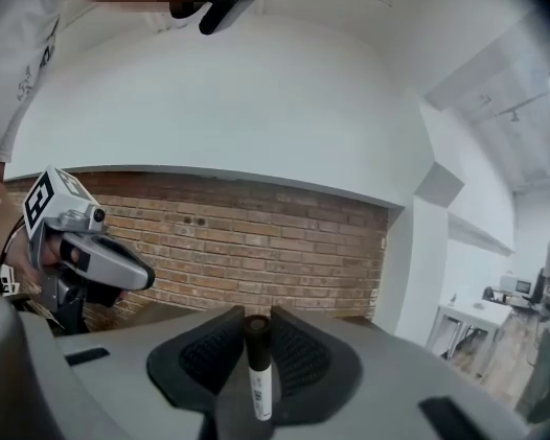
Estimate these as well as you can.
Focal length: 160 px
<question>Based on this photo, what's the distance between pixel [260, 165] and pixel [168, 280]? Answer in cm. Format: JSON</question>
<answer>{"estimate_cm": 72.4}</answer>
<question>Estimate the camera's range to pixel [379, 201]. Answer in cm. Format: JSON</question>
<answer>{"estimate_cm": 77.3}</answer>
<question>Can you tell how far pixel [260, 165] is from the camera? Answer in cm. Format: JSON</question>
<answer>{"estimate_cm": 65.5}</answer>
